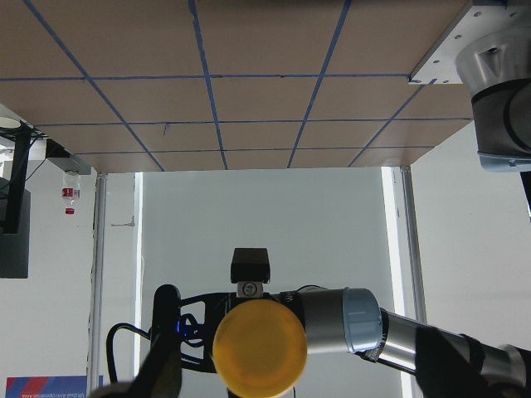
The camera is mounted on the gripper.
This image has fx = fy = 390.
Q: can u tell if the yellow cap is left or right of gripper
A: left
